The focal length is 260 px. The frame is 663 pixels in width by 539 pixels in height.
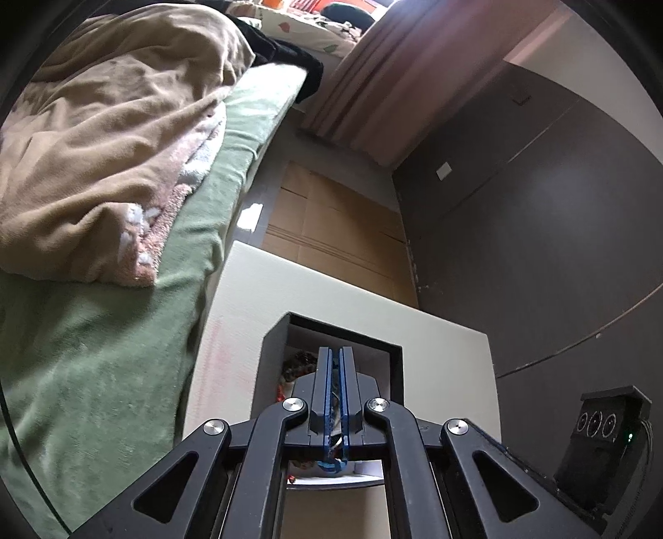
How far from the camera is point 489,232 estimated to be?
0.822 m

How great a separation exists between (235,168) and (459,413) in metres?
0.453

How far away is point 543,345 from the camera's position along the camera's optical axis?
1.744 ft

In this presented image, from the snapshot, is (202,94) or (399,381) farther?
(202,94)

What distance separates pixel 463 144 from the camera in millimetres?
1037

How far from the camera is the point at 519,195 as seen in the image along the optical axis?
71.3cm

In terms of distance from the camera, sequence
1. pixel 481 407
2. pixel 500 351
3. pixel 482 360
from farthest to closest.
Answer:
pixel 500 351 > pixel 482 360 > pixel 481 407

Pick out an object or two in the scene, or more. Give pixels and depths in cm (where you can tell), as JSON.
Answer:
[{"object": "tan blanket", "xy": [104, 145]}, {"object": "green sheet", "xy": [104, 373]}, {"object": "dark wall", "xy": [539, 249], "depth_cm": 61.4}]

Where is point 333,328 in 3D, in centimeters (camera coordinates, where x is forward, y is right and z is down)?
(18.3, 0.0, 2.9)

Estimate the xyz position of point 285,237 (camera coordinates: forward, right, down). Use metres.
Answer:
(0.878, -0.168, -0.178)

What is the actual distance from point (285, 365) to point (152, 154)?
10.33 inches

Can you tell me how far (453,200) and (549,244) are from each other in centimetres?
53.5

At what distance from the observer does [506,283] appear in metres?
0.709

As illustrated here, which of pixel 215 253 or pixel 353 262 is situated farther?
pixel 353 262

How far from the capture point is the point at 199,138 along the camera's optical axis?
257 mm

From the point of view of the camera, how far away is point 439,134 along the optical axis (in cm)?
121.8

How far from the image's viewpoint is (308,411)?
0.079 meters

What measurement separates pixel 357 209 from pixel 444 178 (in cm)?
48.4
